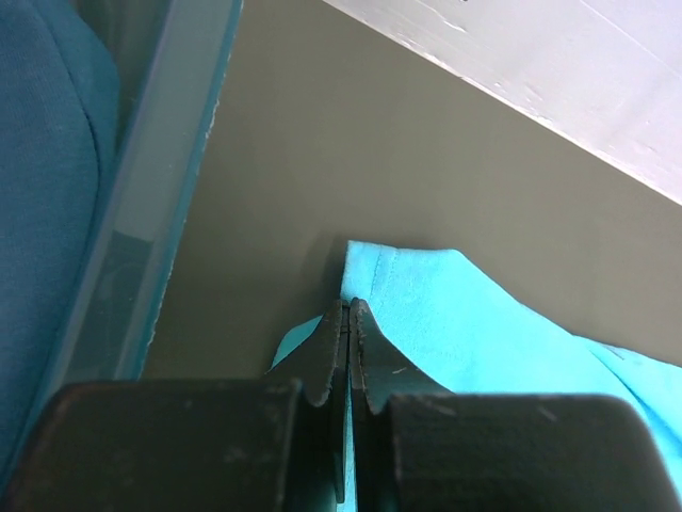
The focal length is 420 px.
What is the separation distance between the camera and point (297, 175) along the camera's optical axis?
0.169 metres

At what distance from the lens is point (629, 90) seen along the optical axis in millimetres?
217

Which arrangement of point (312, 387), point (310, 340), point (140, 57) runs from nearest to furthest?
point (312, 387), point (310, 340), point (140, 57)

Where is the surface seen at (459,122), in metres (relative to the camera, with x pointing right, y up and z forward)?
(0.058, 0.069, 0.214)

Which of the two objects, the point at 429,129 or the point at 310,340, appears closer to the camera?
the point at 310,340

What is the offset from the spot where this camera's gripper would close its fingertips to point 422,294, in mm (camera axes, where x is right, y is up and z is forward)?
(31, 3, 26)

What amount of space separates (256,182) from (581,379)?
0.185 m

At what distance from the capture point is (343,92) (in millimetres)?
186

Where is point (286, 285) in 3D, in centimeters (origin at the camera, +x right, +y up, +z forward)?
(-2.3, -1.1, 15.9)

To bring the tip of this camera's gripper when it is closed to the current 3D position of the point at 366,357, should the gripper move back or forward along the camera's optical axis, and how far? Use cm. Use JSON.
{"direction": "back", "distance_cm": 5.8}

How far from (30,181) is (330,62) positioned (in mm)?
135

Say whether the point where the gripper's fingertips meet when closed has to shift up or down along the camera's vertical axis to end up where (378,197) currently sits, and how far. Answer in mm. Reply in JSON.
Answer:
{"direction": "up", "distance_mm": 45}

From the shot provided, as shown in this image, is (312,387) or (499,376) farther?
(499,376)

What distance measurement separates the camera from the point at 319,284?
0.541 feet

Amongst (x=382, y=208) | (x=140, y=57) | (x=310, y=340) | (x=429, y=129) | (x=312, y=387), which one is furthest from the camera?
(x=429, y=129)

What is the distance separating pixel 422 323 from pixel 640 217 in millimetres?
194

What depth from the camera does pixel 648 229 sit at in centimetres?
27.0

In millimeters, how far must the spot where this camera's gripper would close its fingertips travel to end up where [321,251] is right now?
30

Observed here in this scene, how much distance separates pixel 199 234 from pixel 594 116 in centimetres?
22.5

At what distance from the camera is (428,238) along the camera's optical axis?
0.191m

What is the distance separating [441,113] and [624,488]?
0.203m

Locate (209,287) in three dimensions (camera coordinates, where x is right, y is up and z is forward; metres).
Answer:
(-0.049, -0.011, 0.147)

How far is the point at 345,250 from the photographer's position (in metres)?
0.172

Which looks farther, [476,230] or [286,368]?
[476,230]

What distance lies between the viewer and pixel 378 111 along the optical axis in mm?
193

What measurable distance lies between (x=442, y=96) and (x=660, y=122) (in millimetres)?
130

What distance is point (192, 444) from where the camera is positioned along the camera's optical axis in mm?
31
